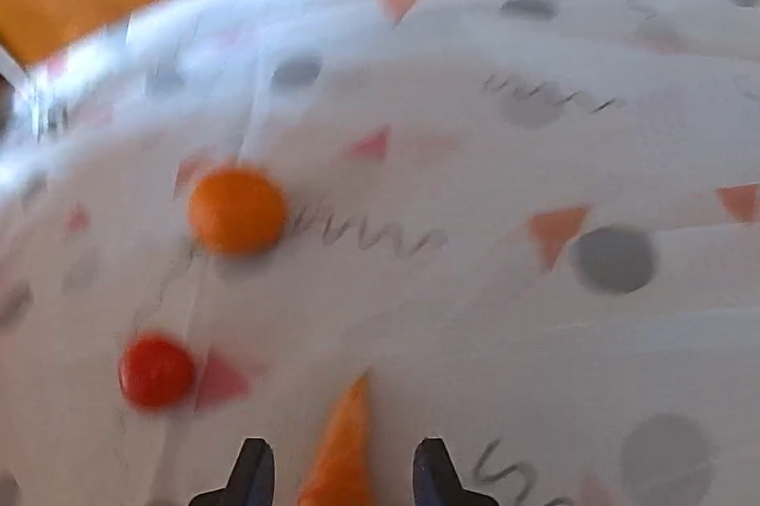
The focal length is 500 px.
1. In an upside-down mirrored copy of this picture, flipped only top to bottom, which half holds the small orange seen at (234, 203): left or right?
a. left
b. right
a.
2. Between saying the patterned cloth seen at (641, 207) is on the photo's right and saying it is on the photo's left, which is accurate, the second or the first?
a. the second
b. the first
b.
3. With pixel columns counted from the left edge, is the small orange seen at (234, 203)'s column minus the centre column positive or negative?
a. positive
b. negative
b.
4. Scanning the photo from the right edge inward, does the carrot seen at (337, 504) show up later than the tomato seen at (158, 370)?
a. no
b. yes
a.
